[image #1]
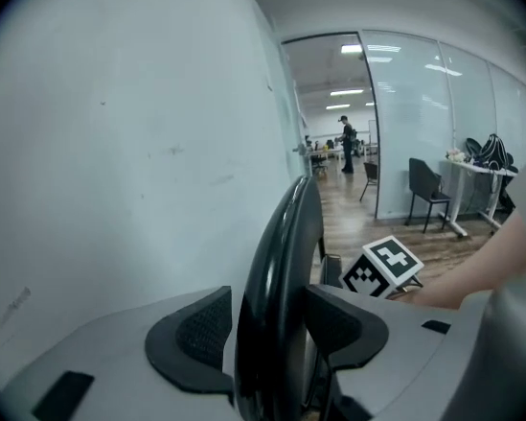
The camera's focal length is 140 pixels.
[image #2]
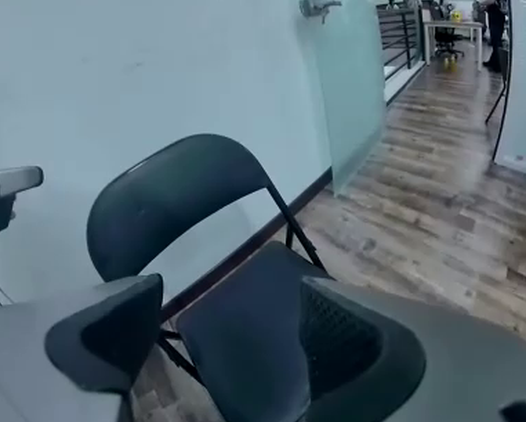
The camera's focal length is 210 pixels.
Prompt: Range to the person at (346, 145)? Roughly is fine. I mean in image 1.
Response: The camera is 384 cm from the person at (346, 145).

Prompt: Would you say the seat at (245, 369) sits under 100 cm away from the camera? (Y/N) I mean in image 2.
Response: Y

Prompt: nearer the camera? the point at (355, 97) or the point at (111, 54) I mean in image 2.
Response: I'd say the point at (111, 54).

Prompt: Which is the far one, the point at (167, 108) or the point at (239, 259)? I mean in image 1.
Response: The point at (239, 259) is further away.

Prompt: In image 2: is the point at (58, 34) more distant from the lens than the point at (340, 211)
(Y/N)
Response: N

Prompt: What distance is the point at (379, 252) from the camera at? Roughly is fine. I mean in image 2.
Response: 98 cm or so.

